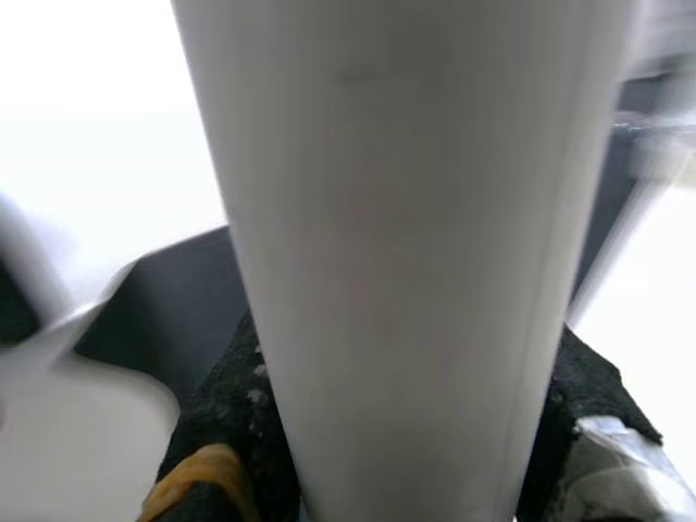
Depth to the leg seen at <404, 249>, please. In centimetres, please. Roughly is fine. Answer in a sentence. Looking through the camera, the leg seen at <404, 249> is about 5 cm away.
Depth to the spot at <374, 95>, please. In centimetres, please. Roughly is fine. Answer in a sentence. Looking through the camera, the spot at <374, 95> is about 4 cm away.
Depth to the spot at <400, 89>, please. In centimetres, please. Roughly is fine. Answer in a sentence. Looking through the camera, the spot at <400, 89> is about 4 cm away.
Depth to the spot at <331, 135>, please. In centimetres, please. Roughly is fine. Answer in a sentence. Looking through the camera, the spot at <331, 135> is about 4 cm away.
Depth to the spot at <188, 498>, please. In centimetres, please. Roughly is fine. Answer in a sentence. Looking through the camera, the spot at <188, 498> is about 5 cm away.
Depth to the spot at <548, 209>, please. In centimetres, please. Roughly is fine. Answer in a sentence. Looking through the camera, the spot at <548, 209> is about 5 cm away.
Estimate the camera's range to the spot at <324, 497>. In centimetres, please. Roughly is fine. Answer in a sentence. By my estimate, the spot at <324, 497> is 6 cm from the camera.
Quick sanity check: the spot at <243, 149> more than 2 cm out from the camera? Yes or no? yes
